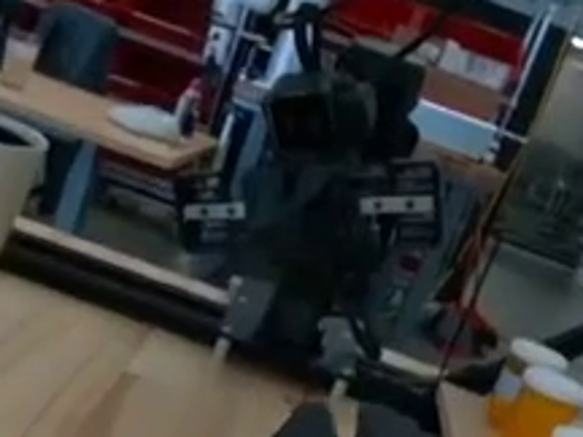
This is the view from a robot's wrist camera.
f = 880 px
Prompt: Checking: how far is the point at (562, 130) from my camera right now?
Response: Maybe 5.367 metres.

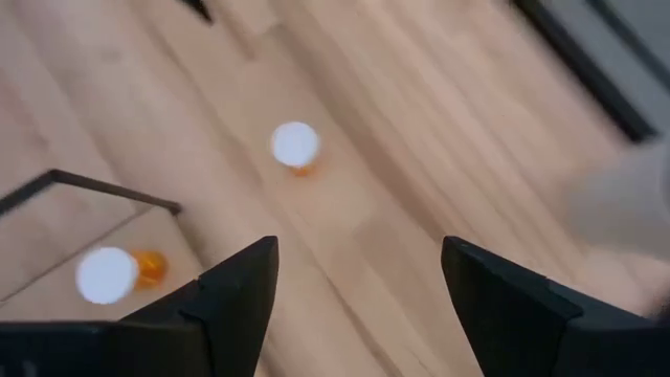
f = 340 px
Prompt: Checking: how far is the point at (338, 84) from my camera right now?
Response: Maybe 0.416 metres.

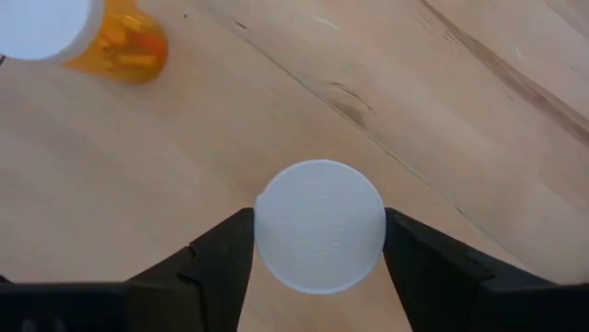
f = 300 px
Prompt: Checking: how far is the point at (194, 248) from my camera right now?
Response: Maybe 0.073 metres.

